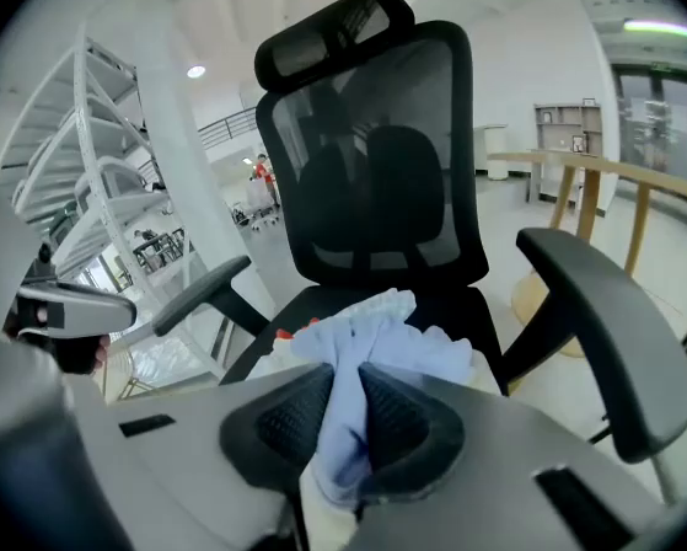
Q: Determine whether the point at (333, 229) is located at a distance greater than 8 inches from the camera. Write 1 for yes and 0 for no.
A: 1
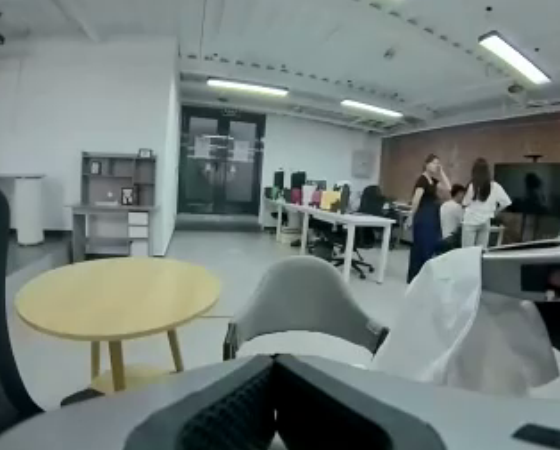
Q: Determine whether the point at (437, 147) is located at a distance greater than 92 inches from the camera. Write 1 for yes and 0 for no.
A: 1
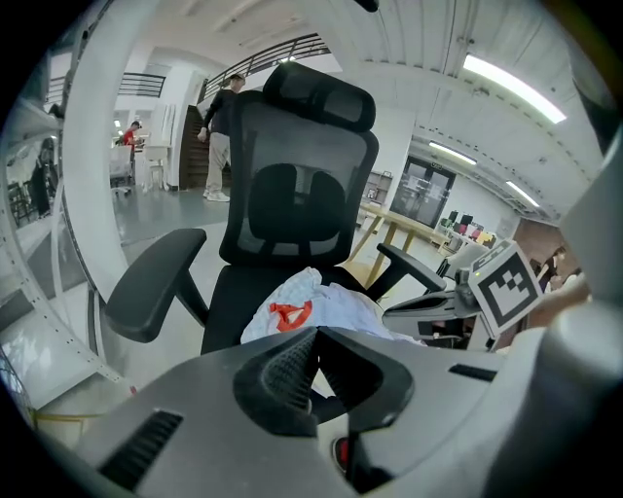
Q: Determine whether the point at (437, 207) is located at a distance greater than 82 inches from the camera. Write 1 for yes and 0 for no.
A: 1
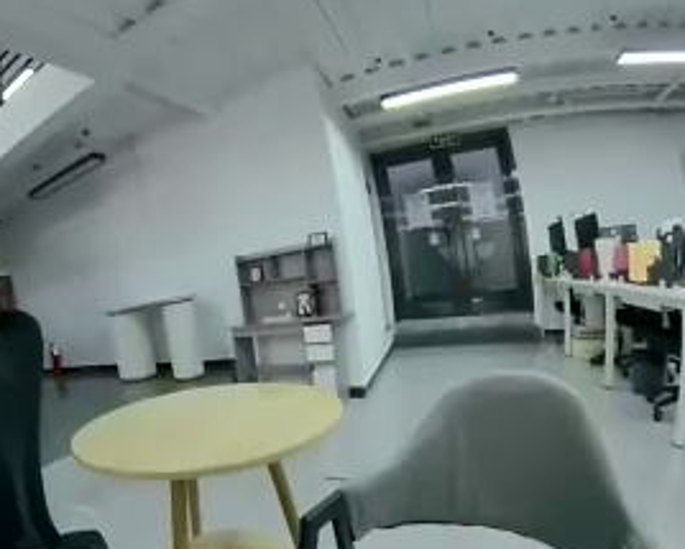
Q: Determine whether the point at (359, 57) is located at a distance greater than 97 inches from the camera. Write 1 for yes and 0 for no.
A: 1
